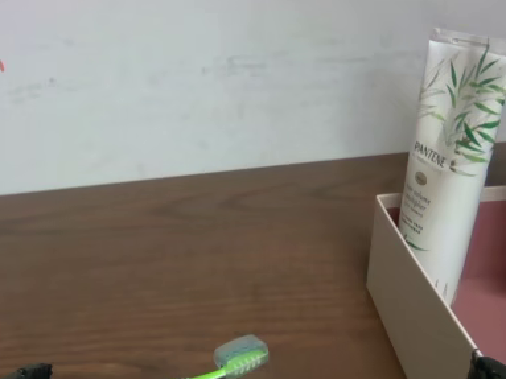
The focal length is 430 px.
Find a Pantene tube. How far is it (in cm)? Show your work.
Pixel: (468, 60)
Endpoints: (410, 154), (486, 173)
Apparent span = sqrt((486 - 410)**2 + (173 - 154)**2) = 78 px
Actual span ~ 4.8 cm
Depth = focal length * actual span / apparent span = 430 * 4.8 / 78 = 26.5 cm
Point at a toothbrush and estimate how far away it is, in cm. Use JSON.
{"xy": [242, 354], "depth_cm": 31.7}
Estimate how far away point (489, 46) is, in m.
0.24
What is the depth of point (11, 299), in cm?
40.0
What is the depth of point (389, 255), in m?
0.32
